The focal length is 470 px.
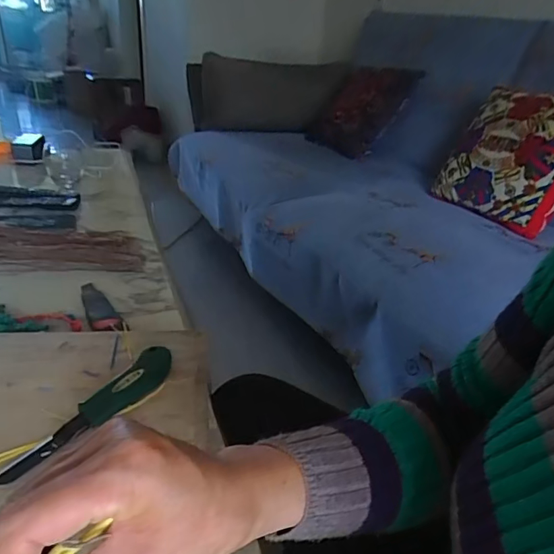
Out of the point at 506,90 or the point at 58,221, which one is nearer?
the point at 58,221

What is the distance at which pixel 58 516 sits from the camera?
0.525ft

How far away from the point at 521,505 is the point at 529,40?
1.649m

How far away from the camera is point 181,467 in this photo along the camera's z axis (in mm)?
188

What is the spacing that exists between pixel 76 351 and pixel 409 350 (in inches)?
21.17

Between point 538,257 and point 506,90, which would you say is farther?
point 506,90

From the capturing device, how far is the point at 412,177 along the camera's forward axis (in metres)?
1.498

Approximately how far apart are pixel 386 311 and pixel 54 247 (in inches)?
22.66

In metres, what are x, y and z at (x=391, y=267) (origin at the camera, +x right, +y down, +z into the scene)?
(0.225, -0.017, 0.915)

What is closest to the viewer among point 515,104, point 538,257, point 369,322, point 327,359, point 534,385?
point 534,385

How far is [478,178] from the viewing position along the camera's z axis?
127.0 centimetres

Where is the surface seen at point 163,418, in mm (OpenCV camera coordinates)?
(-108, 135, 443)

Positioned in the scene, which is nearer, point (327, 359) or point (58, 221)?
point (58, 221)

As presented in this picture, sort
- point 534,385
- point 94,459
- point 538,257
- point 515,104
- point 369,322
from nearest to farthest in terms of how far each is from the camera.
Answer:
point 94,459
point 534,385
point 369,322
point 538,257
point 515,104

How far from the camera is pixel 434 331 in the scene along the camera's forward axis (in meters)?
0.807

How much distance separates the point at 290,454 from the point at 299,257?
918mm

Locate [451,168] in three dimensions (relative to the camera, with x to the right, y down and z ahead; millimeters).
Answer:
(508, -312, 1367)

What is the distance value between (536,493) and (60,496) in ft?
0.653

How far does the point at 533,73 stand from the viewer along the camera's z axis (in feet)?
4.402

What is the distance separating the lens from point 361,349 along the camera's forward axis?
98.6 cm

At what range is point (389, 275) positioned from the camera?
89.5cm

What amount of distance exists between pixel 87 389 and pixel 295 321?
771 millimetres

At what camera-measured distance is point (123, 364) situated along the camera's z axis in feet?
1.680
